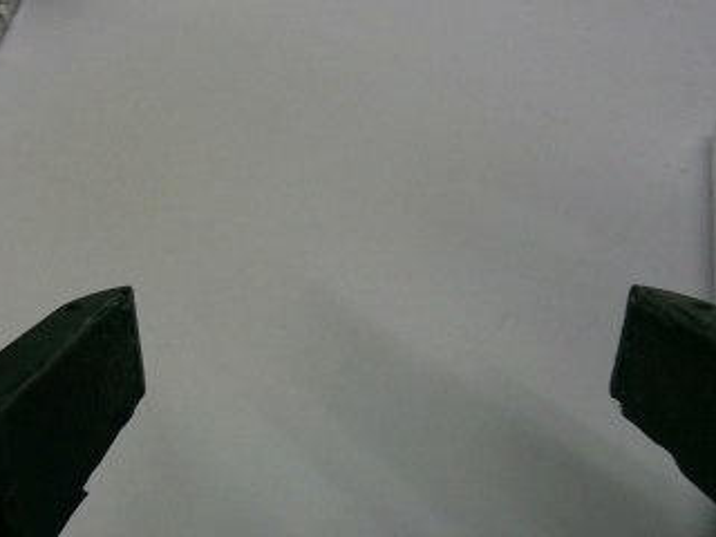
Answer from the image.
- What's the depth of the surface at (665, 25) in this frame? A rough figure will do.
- 21 centimeters.
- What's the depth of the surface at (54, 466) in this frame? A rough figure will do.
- 6 centimeters.
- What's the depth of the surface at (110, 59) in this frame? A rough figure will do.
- 27 centimeters.
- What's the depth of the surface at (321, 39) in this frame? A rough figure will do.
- 25 centimeters.
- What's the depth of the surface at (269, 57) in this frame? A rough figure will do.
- 24 centimeters.
